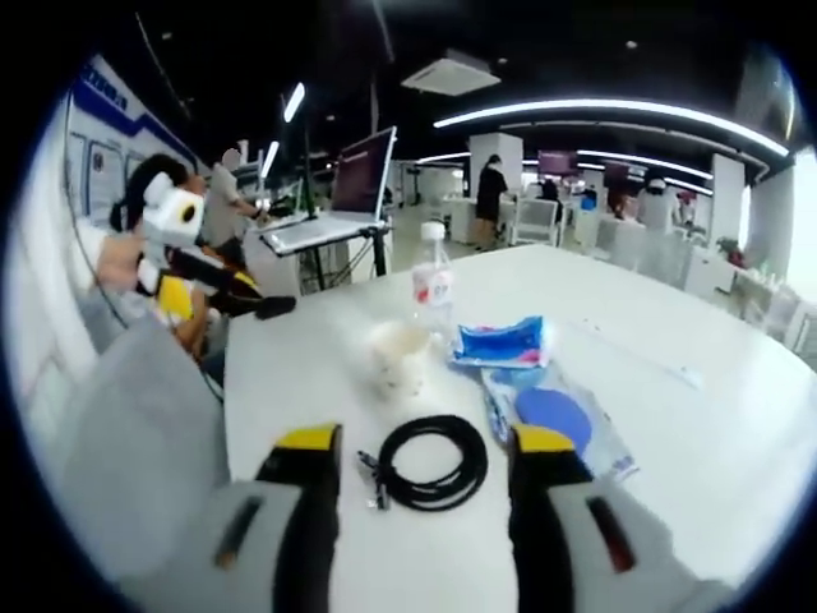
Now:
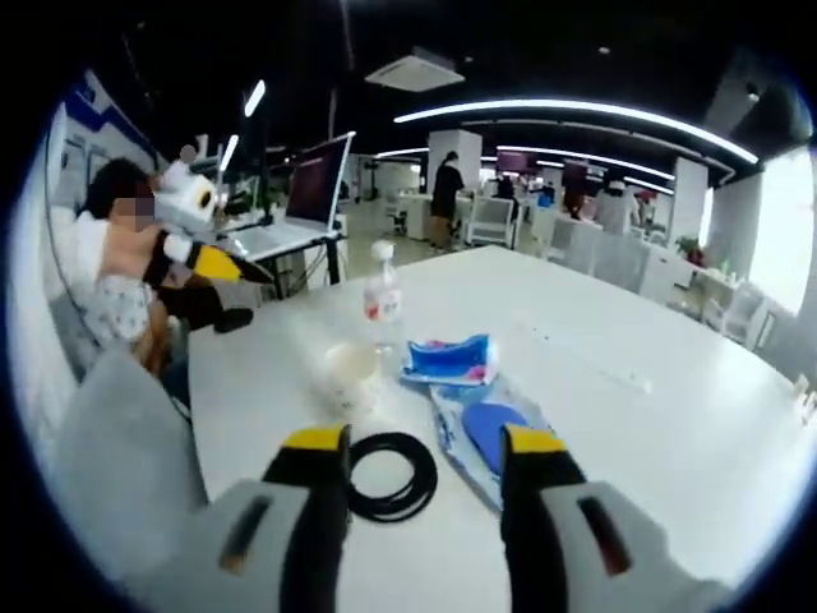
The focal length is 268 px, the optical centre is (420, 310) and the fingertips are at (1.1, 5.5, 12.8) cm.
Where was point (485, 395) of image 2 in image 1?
[538, 380]
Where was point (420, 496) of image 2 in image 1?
[468, 482]
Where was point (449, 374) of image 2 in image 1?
[502, 358]
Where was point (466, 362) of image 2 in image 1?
[519, 345]
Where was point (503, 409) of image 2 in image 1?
[557, 395]
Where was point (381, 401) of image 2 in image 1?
[428, 384]
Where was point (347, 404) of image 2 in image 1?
[394, 382]
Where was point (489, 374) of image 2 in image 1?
[543, 357]
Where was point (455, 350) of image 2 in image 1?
[507, 333]
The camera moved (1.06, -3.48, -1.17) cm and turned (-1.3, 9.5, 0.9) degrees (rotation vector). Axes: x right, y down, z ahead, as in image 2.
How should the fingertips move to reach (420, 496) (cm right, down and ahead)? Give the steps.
Match in image 1: (468, 482)
Lens distortion: too large to triangulate
Depth ≈ 21.1 cm
Right of the camera ≈ 0.0 cm
Down from the camera ≈ 17.8 cm
Offset = (right, down, depth) - fingertips = (0.0, 17.8, 21.1) - (1.1, 5.5, 12.8) = (-1.1, 12.3, 8.3) cm
Between the fingers? no
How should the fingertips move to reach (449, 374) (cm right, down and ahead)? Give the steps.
Match in image 1: (502, 358)
Lens distortion: small
Corrected for the turn = (502, 358) rotated by (1.3, -9.5, -0.9) degrees = (456, 349)
Shift in y = 349 - 374 = -25 px
Pixels from centre = 349 - 310 = 39 px
Depth = (focal length · move down - pixels from centre · move ahead) / shift = (268 · (-3.48) - 39 · (-1.17)) / (-25) = (-932.64 - (-45.63)) / (-25) = -887.01 / (-25) = 35.5 cm
Right of the camera ≈ 4.0 cm
Down from the camera ≈ 8.8 cm
Offset = (right, down, depth) - fingertips = (4.0, 8.8, 35.5) - (1.1, 5.5, 12.8) = (2.9, 3.3, 22.7) cm
Between the fingers? no
